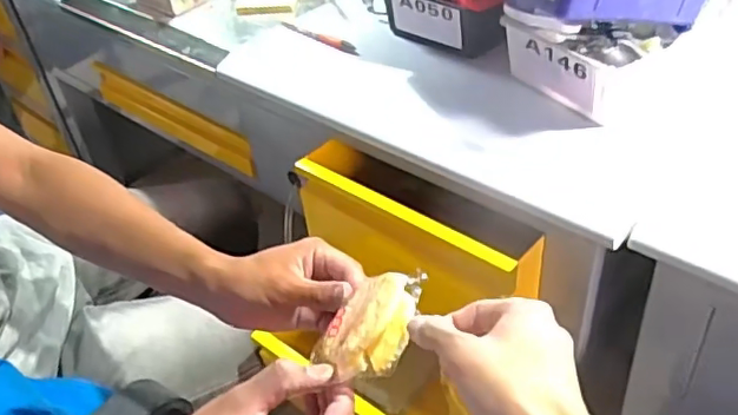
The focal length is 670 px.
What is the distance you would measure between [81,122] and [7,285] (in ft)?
2.600

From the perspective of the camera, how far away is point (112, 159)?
1.481m

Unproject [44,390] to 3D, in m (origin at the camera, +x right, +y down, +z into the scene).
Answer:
(-0.300, 0.170, 0.616)

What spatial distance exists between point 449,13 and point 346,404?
449 millimetres

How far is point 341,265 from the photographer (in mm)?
519

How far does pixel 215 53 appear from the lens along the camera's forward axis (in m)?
0.817

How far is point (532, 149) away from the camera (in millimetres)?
595

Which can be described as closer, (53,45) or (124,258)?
(124,258)

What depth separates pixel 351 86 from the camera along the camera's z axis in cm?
71.9

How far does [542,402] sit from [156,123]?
3.196 ft

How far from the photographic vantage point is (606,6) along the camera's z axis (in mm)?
537

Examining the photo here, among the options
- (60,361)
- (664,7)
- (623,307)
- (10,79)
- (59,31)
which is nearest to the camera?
(664,7)

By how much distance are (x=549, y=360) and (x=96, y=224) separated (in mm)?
414

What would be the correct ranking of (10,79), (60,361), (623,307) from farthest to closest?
(10,79) > (60,361) > (623,307)

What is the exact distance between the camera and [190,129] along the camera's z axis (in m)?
1.082

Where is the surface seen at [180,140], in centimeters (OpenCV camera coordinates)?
(-32.6, -11.5, 115.4)

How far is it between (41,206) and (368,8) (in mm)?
451

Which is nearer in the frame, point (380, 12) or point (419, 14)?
point (419, 14)

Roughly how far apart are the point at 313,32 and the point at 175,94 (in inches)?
27.75

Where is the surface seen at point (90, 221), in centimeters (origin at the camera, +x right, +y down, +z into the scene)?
(-24.7, 1.2, 59.1)

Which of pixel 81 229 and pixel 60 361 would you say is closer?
pixel 81 229

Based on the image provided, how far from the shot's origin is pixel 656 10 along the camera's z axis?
0.561 meters

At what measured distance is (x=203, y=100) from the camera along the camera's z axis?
1429 millimetres
